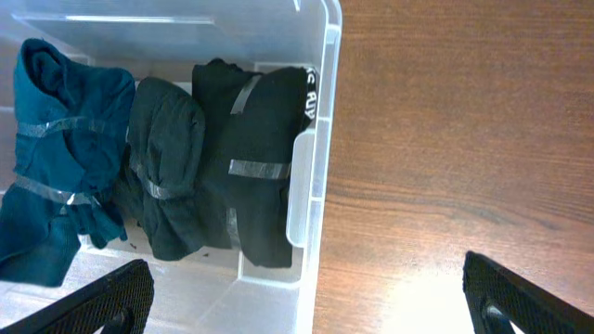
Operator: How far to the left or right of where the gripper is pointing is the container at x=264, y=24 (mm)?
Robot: left 24
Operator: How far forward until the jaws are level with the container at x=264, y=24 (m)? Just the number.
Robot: 0.187
